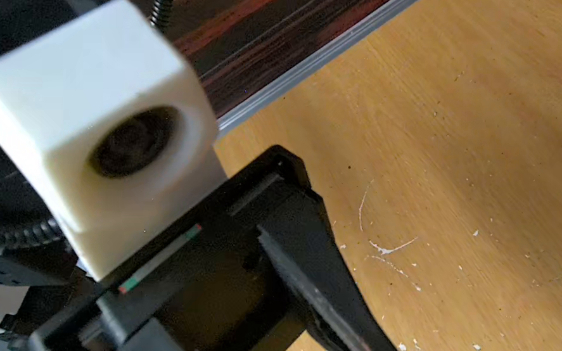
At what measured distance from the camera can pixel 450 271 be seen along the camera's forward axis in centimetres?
39.8

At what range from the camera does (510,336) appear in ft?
1.114

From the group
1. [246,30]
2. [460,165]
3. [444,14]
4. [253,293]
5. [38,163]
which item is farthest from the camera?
[246,30]

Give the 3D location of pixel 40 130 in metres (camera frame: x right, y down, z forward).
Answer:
(-0.038, -0.007, 0.078)

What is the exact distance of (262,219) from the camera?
14.7cm

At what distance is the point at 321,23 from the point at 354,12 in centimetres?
6.2

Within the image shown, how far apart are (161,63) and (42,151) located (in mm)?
24

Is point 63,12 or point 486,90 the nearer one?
point 63,12

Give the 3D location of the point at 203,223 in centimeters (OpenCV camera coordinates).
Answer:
(-2.5, 1.6, 15.2)

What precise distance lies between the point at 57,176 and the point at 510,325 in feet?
1.243

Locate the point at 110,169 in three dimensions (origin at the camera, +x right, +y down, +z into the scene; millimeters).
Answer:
(-34, -1, 94)

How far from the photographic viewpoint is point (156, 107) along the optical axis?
0.090 metres

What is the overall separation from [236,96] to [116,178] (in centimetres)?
70.5

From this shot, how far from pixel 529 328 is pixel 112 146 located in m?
0.373

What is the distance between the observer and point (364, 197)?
497mm

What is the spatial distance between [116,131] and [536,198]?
417mm

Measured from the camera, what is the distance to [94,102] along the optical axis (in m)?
0.080

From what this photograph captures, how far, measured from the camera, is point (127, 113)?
0.273ft

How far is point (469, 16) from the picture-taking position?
0.564 meters

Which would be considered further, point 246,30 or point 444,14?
point 246,30

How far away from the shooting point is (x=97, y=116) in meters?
0.080

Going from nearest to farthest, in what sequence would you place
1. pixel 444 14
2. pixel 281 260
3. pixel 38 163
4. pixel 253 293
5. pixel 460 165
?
pixel 38 163 → pixel 281 260 → pixel 253 293 → pixel 460 165 → pixel 444 14
